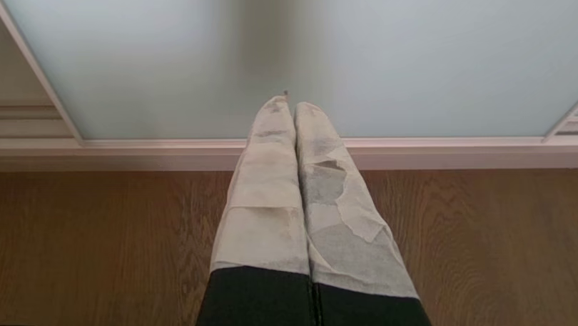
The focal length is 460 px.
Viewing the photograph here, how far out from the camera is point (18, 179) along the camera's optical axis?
0.837 meters

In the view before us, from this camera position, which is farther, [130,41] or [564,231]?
[564,231]

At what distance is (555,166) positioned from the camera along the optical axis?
3.135ft

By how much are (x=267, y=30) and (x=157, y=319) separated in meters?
0.493

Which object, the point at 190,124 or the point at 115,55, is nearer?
the point at 115,55

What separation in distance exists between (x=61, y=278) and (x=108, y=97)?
1.066 feet

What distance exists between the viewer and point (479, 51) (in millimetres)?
653

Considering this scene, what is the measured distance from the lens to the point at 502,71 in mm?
700

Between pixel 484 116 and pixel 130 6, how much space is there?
1.954 ft

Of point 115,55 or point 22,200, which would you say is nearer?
point 115,55

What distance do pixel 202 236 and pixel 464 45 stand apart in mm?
522

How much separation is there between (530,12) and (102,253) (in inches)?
29.42

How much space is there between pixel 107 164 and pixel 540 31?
733mm

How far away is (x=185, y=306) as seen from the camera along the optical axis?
2.496 feet

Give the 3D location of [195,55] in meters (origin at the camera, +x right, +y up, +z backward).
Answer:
(-0.130, 0.149, -0.621)

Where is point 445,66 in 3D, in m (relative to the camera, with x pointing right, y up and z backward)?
(0.224, 0.140, -0.676)

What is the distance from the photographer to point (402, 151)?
868 mm

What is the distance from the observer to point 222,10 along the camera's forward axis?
554mm

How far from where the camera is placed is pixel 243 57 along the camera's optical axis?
2.068 ft

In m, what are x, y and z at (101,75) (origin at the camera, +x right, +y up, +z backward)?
(-0.275, 0.128, -0.646)

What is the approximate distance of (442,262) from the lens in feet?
2.764
